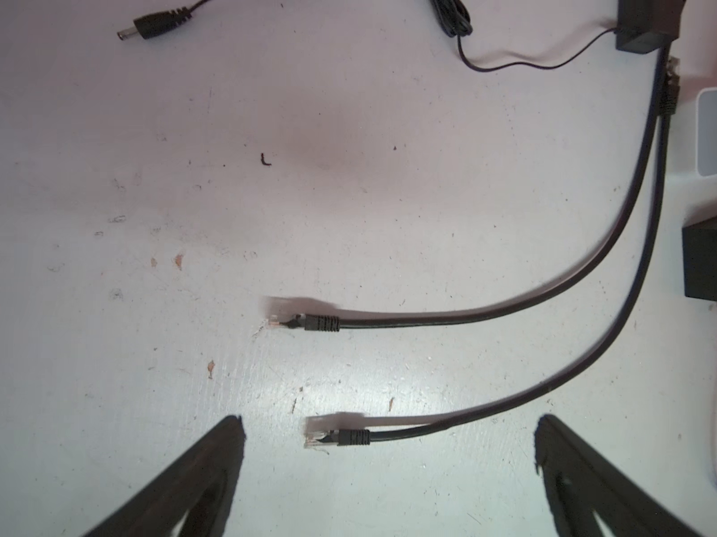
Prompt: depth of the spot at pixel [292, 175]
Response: The spot at pixel [292, 175] sits about 0.190 m away.

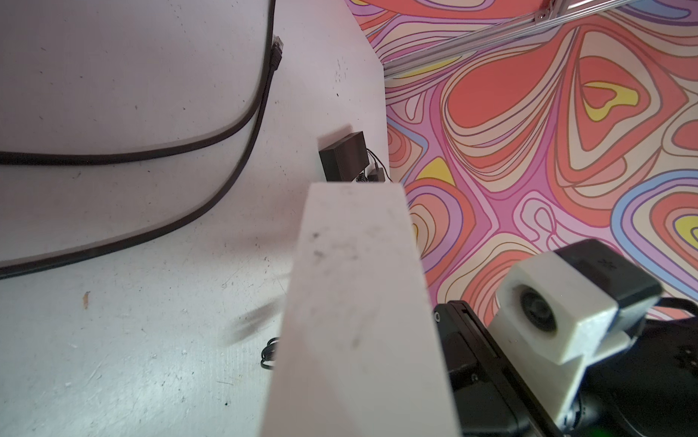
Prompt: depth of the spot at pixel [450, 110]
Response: The spot at pixel [450, 110] sits about 0.740 m away.

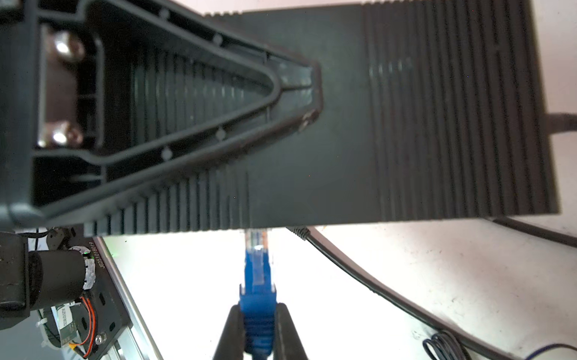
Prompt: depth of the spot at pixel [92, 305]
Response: The spot at pixel [92, 305] sits about 0.285 m away.

